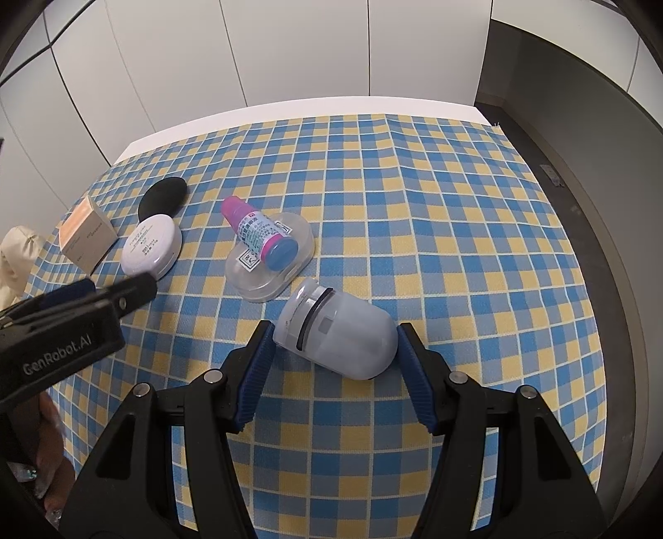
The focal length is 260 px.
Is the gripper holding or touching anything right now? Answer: Its two fingers are on either side of a frosted, whitish rounded container with a dark band, and they appear to be gripping it.
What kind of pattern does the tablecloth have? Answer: Blue and yellow checks
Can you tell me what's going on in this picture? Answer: A black two-fingered gripper reaches over a table covered with a checked cloth, where a few small containers, a little box and a dark oval object are laid out.
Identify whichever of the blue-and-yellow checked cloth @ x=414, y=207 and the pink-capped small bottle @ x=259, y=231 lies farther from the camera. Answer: The blue-and-yellow checked cloth
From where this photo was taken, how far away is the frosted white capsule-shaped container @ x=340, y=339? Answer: 10 cm
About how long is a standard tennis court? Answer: A standard tennis court is about 23.8 metres (78 feet) long.
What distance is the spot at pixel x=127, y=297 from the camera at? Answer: 12 cm
